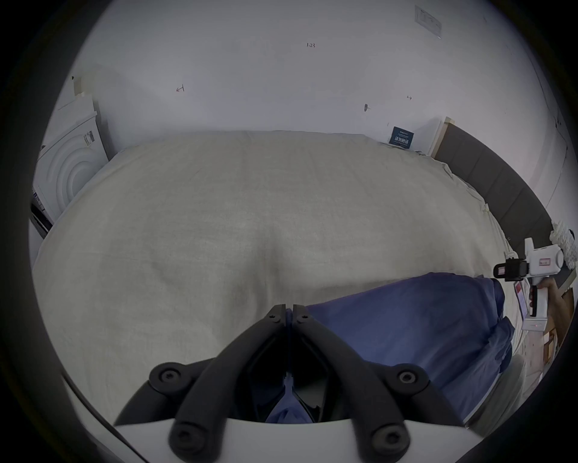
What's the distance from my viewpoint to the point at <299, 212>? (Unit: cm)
I'd say 33.8 centimeters.
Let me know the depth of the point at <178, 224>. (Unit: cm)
Roughly 29.1 centimeters from the viewpoint.
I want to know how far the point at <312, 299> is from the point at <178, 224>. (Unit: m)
About 0.281 meters apart.
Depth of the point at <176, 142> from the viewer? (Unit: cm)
It's about 60.6 centimeters away.
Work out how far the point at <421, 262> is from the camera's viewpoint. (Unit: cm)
Approximately 28.2 centimeters.
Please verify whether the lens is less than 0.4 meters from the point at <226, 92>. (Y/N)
N
